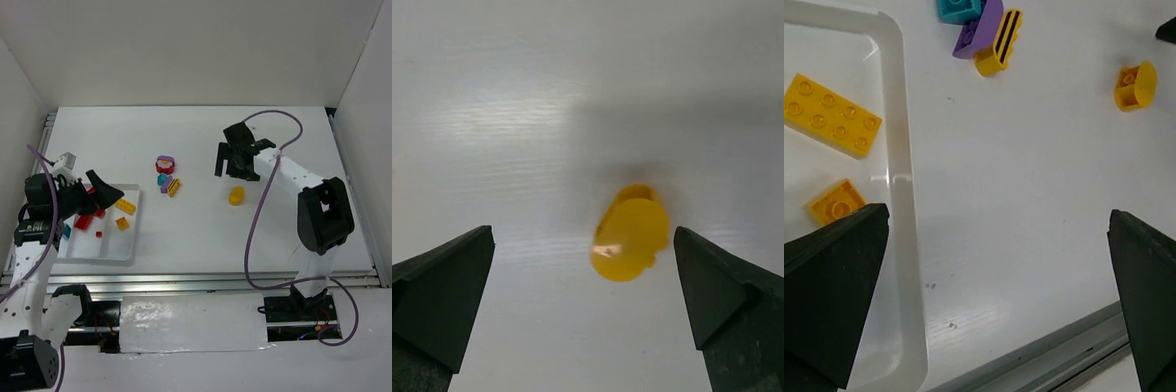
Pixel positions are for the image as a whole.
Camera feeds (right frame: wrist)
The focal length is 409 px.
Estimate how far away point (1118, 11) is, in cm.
52.9
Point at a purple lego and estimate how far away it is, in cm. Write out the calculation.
Pixel: (979, 23)
Edge pixels: (970, 21), (997, 31)
Apparent span = √((997 - 970)² + (31 - 21)²) = 29 px
Actual span ≈ 2.6 cm
Distance from the camera = focal length · actual span / apparent span = 409 · 2.6 / 29 = 36.7 cm
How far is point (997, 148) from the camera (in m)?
0.390
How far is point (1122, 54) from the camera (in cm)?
52.7
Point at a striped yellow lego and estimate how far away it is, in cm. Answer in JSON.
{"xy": [1000, 40], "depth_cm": 36.3}
